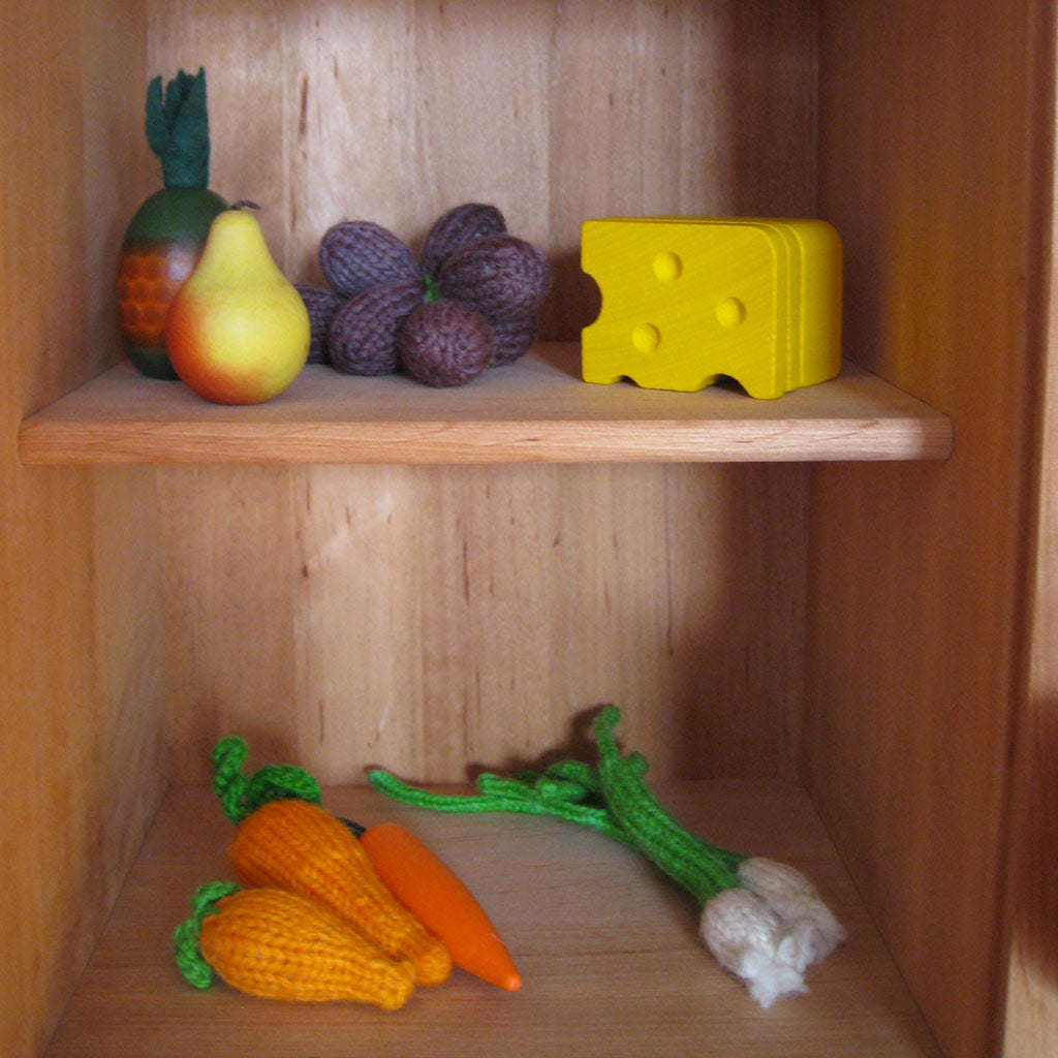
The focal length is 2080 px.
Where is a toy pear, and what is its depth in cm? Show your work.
Pixel: (237, 317)
Endpoints: (235, 206), (239, 402)
Size in the image = sqrt((239 - 235)^2 + (402 - 206)^2) = 196 px
Real size ≈ 6.2 cm
Distance = focal length * real size / size in the image = 2080 * 6.2 / 196 = 65.8 cm
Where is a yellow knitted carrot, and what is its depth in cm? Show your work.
Pixel: (283, 950)
Endpoints: (182, 924), (412, 983)
Size in the image = sqrt((412 - 182)^2 + (983 - 924)^2) = 237 px
Real size ≈ 7.7 cm
Distance = focal length * real size / size in the image = 2080 * 7.7 / 237 = 67.6 cm
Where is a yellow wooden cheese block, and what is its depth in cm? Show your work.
Pixel: (712, 302)
Endpoints: (602, 300), (839, 306)
Size in the image = sqrt((839 - 602)^2 + (306 - 300)^2) = 237 px
Real size ≈ 7.8 cm
Distance = focal length * real size / size in the image = 2080 * 7.8 / 237 = 68.5 cm
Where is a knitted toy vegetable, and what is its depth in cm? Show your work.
Pixel: (719, 879)
Endpoints: (372, 774), (830, 952)
Size in the image = sqrt((830 - 372)^2 + (952 - 774)^2) = 491 px
Real size ≈ 17.3 cm
Distance = focal length * real size / size in the image = 2080 * 17.3 / 491 = 73.3 cm
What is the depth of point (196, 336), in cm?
65.4
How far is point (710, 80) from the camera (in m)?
0.783
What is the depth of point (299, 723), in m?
0.827
